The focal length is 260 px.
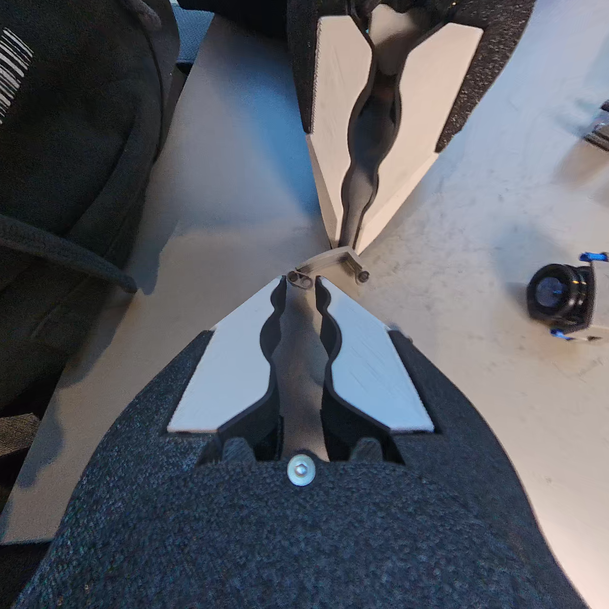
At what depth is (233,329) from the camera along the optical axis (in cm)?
9.5

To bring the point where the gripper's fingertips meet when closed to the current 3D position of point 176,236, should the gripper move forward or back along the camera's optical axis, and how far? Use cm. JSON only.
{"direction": "forward", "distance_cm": 3.0}

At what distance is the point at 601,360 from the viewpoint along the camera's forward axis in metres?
0.143

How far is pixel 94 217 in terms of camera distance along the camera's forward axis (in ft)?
0.465

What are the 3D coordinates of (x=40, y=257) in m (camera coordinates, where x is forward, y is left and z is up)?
(0.127, 0.132, 0.023)

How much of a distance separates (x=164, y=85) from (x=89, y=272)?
143 millimetres

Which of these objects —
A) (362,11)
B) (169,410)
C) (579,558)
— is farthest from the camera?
(579,558)

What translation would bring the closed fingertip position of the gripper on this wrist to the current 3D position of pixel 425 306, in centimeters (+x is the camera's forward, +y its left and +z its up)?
(0.5, -7.5, -1.6)

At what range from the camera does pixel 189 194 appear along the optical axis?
18.9 cm

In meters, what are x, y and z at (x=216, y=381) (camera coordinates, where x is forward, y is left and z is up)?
(0.075, 0.026, -0.023)

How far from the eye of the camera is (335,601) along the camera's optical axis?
0.037 metres

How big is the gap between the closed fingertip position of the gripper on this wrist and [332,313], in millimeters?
53

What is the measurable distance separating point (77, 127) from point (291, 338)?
0.164 m

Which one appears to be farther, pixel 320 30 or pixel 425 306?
pixel 425 306

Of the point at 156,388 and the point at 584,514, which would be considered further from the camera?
the point at 584,514

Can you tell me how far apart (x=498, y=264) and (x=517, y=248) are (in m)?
0.016

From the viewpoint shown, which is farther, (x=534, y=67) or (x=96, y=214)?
(x=534, y=67)

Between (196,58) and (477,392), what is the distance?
32.8 centimetres

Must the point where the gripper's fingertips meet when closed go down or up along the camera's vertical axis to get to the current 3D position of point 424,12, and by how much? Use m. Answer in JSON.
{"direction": "up", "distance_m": 0.112}

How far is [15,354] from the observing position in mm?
132

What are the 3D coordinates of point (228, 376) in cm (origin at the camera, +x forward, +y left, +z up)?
(7.6, 2.3, -2.2)

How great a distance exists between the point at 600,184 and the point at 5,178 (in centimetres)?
32.7

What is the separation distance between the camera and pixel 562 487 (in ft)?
0.434

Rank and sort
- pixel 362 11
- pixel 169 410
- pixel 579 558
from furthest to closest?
pixel 579 558, pixel 362 11, pixel 169 410

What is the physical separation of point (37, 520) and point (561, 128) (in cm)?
41.6

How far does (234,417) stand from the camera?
0.214ft

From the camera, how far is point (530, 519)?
48 millimetres
